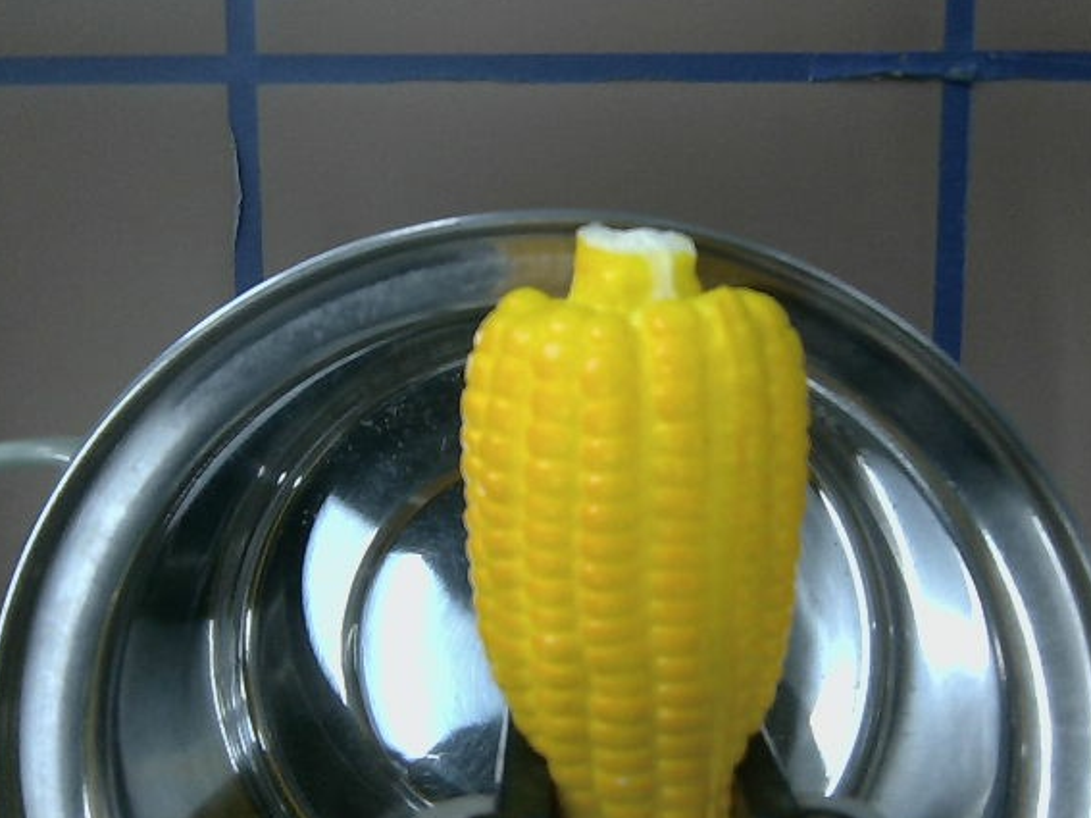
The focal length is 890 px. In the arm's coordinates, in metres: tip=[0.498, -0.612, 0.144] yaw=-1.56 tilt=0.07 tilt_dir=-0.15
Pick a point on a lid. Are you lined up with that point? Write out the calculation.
Lid: pixel (237, 670)
Where the gripper would land: (630, 759)
Error right in the image ≈ -0.103 m
Error up in the image ≈ -0.008 m, after correcting for the viewing angle (in raw pixels, the point is above the landing spot)
Image right, in the arm's axes = (cos(yaw), sin(yaw)) = (cos(-1.56), sin(-1.56)) = (0.011, -1.000)
Image up, in the arm's axes = (-sin(yaw), cos(yaw)) = (1.000, 0.011)
Move = error right × image right + error up × image up = -0.103 × (0.011, -1.000) + (-0.008) × (1.000, 0.011) = (-0.009, 0.103) m
New position = tip + move = (0.498, -0.612) + (-0.009, 0.103) = (0.489, -0.509) m
Length of the move = √((-0.009)² + 0.103²) = 0.103 m
Lined up (within 0.02 m)? 0.103 ≥ 0.02, so no
